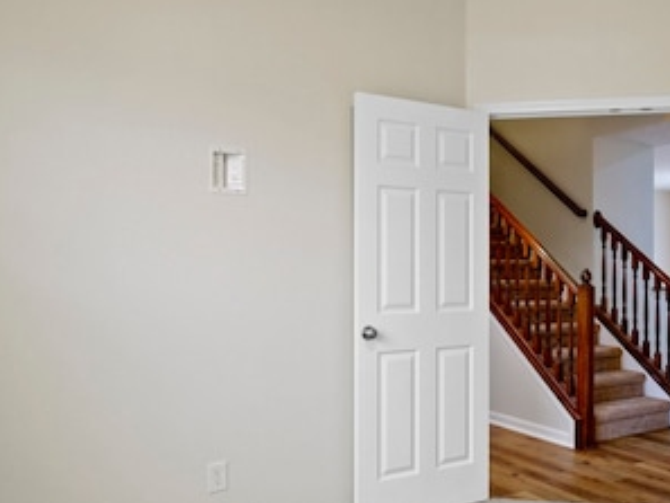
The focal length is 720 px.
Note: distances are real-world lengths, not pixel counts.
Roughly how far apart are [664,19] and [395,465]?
8.38ft

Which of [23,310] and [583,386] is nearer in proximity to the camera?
[23,310]

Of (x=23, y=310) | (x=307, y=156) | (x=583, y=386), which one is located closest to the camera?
(x=23, y=310)

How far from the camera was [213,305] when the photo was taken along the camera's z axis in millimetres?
3150

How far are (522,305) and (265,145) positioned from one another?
2877 mm

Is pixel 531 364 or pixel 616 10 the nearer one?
pixel 616 10

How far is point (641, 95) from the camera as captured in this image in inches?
133

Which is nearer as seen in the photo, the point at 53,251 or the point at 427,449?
the point at 53,251

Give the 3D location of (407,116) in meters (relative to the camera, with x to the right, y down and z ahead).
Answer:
(0.36, -0.65, 3.47)

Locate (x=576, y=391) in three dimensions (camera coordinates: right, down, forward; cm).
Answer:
(170, 99, 485)

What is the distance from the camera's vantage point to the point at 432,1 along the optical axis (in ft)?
12.1

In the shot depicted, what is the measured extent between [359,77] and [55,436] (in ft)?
6.46

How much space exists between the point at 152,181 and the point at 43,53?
1.88 feet

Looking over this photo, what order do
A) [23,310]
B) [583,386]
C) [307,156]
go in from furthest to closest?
[583,386], [307,156], [23,310]

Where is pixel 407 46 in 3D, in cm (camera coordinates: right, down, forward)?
(37, -103, 361)

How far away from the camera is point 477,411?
366 centimetres

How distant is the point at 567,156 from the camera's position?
6424mm

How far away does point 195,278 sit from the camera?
3.11m

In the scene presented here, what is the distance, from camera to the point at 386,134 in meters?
3.43

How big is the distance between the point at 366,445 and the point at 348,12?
203 centimetres

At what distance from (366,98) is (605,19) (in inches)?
51.1

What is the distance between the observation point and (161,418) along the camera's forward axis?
3.06m

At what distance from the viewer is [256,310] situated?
3.24m
